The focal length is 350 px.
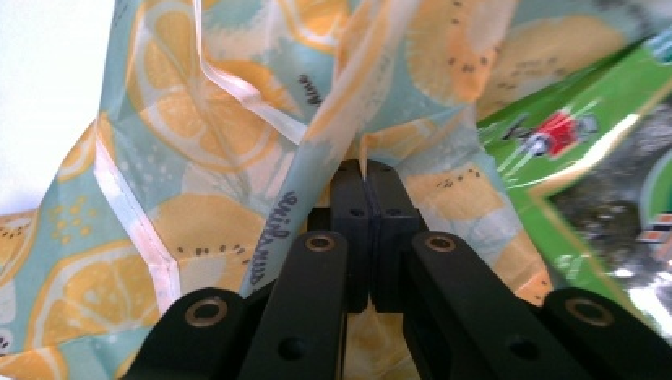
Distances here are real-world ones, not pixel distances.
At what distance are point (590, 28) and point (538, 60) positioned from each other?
0.054 feet

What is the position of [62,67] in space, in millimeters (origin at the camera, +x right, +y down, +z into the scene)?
(-135, -61, 173)

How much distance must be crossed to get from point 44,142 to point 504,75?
20.1 centimetres

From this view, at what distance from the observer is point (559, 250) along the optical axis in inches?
3.87

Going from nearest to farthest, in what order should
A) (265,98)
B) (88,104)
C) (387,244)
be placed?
(387,244) → (265,98) → (88,104)

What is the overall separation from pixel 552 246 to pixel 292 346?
0.08 metres

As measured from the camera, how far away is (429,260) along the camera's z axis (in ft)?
0.22

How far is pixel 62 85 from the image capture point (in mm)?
171

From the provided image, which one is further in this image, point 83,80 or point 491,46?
point 83,80

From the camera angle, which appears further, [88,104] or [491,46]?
[88,104]

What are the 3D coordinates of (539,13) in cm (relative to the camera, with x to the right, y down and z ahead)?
(5.6, -4.9, 9.7)

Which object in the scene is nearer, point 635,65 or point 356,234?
point 356,234

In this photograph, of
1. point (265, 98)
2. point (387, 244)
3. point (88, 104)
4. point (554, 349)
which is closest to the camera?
point (554, 349)

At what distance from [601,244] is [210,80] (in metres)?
0.12

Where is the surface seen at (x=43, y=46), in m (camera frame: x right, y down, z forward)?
(-0.148, -0.073, 0.177)

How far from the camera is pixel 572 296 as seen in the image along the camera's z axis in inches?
2.41

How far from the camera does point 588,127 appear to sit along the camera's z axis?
0.336 feet

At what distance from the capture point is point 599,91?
0.336 feet

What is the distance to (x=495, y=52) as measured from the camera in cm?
9.4

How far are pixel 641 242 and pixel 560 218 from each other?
22 millimetres

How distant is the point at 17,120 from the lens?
0.572 feet

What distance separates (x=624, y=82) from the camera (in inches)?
4.02
